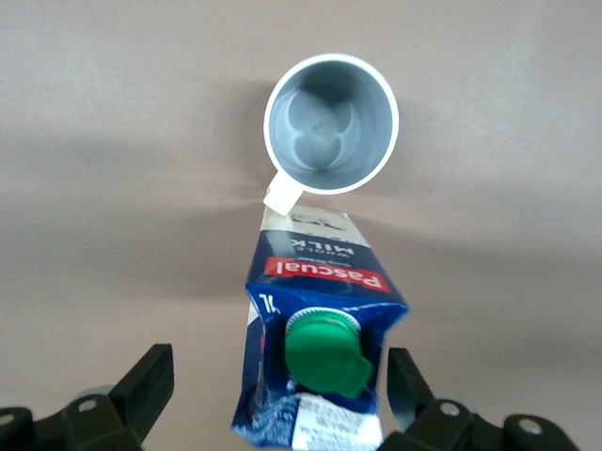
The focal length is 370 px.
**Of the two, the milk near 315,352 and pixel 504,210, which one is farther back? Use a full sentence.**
Of the milk near 315,352 and pixel 504,210, the more remote from the camera is pixel 504,210.

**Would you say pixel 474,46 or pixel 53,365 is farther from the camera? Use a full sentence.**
Comparing how far pixel 474,46 and pixel 53,365 are from the camera, the farther is pixel 53,365.

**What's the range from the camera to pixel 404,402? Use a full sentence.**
The distance between the camera and pixel 404,402 comes out to 12.3 centimeters.

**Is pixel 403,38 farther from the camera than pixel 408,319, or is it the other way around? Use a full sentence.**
Comparing how far pixel 403,38 and pixel 408,319 are from the camera, the farther is pixel 408,319.

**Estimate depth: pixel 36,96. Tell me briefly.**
The z-distance from the camera to pixel 36,96 is 29.6 centimeters.

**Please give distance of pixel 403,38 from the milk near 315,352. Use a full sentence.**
The straight-line distance between pixel 403,38 and the milk near 315,352 is 26.5 centimeters.

